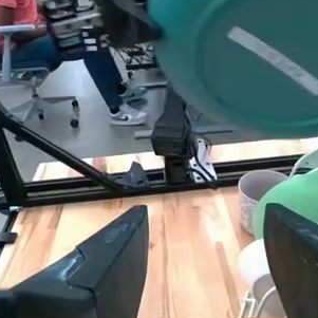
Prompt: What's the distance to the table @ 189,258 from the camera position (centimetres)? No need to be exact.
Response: Looks like 60 cm.

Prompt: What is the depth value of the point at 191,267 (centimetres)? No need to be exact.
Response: Around 58 cm.

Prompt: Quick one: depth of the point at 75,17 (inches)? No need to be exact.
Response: Close to 14 in.

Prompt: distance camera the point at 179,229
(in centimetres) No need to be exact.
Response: 67 cm, roughly.

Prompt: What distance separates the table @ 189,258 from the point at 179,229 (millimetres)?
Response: They're about 76 mm apart.

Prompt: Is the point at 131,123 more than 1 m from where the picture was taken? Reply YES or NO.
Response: YES

